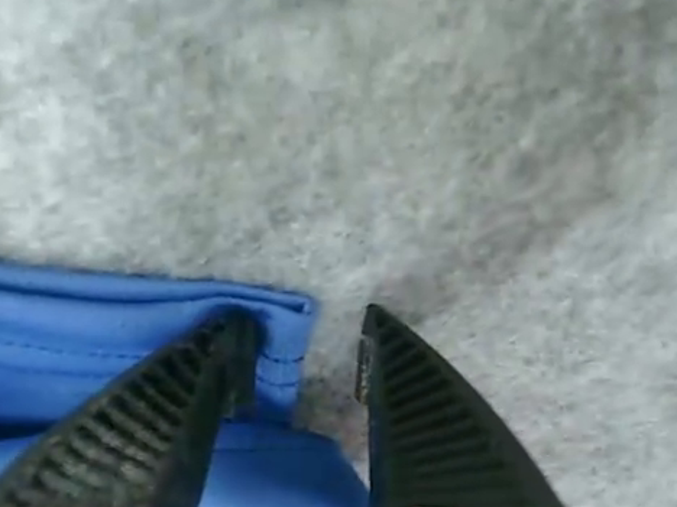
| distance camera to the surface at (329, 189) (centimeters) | 11.7 |
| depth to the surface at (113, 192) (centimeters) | 11.2 |
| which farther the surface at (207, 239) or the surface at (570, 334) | surface at (570, 334) |
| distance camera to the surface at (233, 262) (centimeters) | 12.3 |
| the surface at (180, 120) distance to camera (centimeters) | 10.6 |
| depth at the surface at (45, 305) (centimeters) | 11.8 |
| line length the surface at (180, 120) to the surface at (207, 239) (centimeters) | 2.4 |
